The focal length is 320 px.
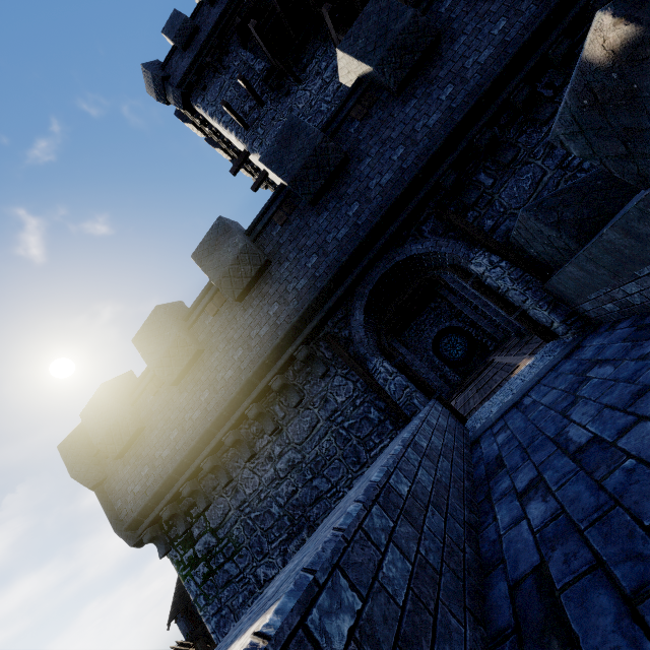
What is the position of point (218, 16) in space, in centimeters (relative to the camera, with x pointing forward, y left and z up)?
(1614, 527, 1531)

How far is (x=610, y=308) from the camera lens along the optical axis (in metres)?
4.70

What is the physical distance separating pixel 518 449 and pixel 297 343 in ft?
16.3

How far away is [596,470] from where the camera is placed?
233cm

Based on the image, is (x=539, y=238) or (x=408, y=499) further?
(x=539, y=238)

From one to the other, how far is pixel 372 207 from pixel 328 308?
2441mm

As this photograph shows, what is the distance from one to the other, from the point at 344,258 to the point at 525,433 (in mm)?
4780

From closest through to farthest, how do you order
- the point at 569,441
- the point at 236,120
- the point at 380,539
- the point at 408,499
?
the point at 380,539, the point at 408,499, the point at 569,441, the point at 236,120

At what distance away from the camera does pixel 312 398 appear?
7895mm

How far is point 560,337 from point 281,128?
775cm

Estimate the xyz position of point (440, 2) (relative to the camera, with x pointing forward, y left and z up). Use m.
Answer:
(7.06, -2.50, 7.00)

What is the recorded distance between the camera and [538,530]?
230cm

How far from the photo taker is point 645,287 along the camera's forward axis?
366 centimetres

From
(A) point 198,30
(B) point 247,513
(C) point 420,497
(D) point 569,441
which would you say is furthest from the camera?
(A) point 198,30

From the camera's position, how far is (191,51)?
1675 cm

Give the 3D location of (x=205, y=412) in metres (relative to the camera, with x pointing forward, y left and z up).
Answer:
(8.51, 3.12, -2.30)

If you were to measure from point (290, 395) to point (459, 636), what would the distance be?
646 centimetres

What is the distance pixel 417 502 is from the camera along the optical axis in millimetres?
2652

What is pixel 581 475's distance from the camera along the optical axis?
2.40 metres

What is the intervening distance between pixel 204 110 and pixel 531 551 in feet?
68.0

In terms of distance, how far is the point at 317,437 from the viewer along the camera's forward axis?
25.4 feet

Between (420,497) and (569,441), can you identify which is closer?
(420,497)
